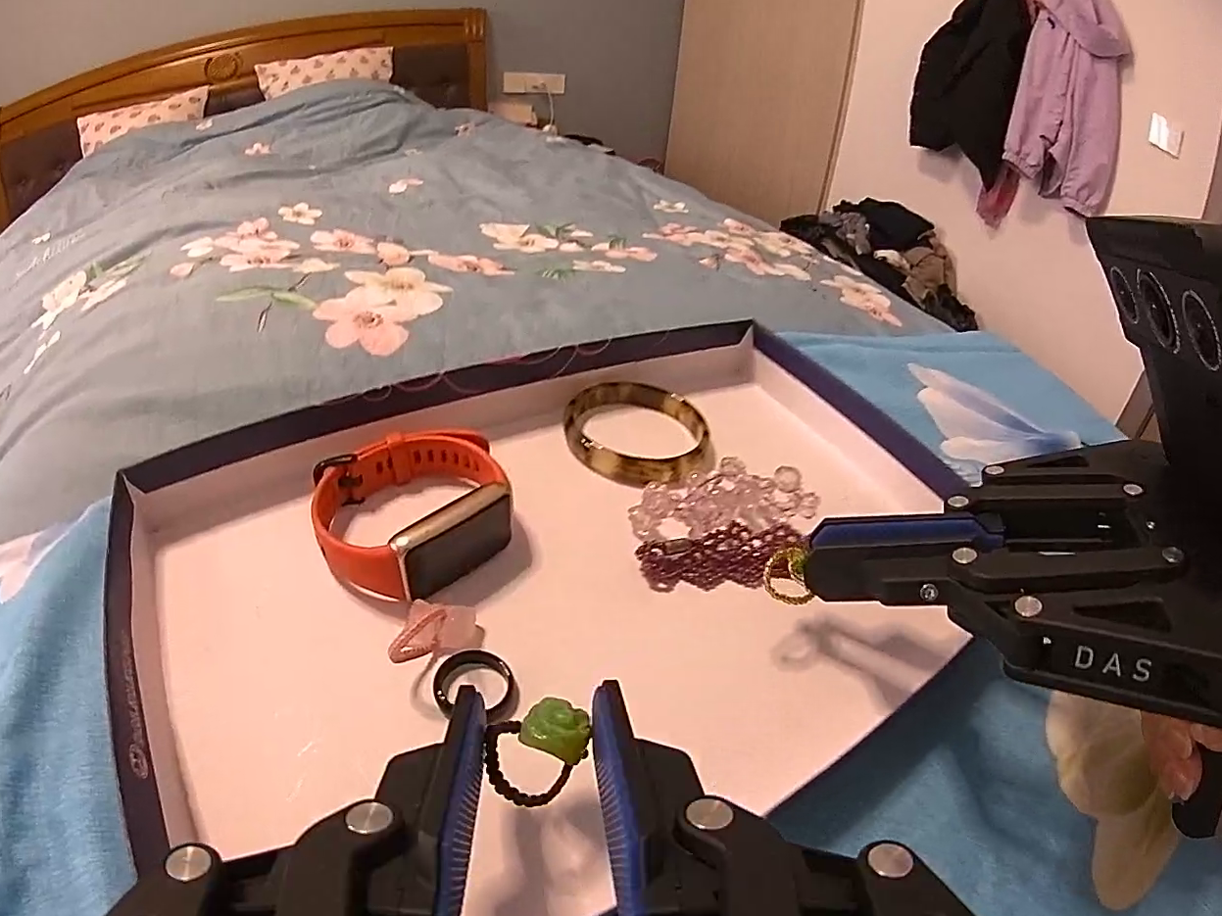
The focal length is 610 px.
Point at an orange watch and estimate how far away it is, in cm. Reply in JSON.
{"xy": [465, 533], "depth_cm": 18.1}
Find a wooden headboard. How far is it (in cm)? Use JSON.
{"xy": [438, 47], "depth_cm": 149.8}
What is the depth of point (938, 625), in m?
0.190
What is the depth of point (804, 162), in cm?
160.7
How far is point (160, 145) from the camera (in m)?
1.151
